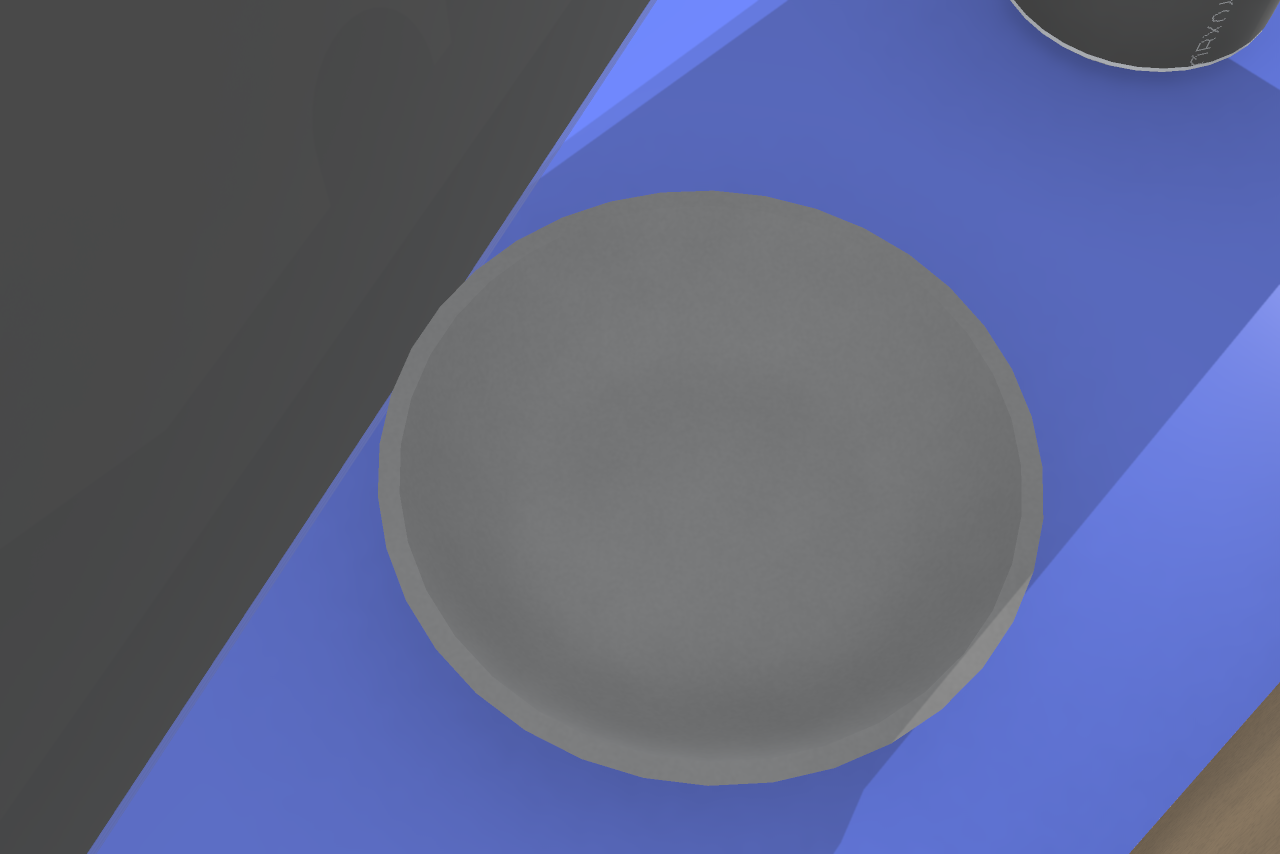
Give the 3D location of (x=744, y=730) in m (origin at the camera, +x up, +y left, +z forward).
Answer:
(-0.041, -0.014, 0.194)

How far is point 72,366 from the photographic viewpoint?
467 millimetres

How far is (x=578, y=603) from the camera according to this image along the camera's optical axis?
211mm

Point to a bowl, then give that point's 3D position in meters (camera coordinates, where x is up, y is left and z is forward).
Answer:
(710, 488), at (-0.009, -0.011, 0.220)

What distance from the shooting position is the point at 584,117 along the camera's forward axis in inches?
10.22

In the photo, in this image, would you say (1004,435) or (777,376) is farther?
(777,376)

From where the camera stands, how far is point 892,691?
0.19m

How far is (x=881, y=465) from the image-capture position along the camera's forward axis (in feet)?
0.73

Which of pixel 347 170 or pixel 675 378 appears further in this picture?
pixel 347 170

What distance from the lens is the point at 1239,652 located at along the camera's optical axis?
0.21 metres

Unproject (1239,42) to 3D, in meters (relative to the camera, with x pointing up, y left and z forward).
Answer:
(0.069, -0.108, 0.261)

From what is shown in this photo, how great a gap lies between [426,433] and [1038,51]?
14.0 centimetres

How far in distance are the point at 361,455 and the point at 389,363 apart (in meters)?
0.50

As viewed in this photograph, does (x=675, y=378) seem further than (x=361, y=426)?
No

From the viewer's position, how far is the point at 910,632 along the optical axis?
0.20 meters

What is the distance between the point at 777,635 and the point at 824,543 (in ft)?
0.05

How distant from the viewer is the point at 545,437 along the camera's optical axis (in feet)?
0.73

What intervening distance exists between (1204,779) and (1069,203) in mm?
105
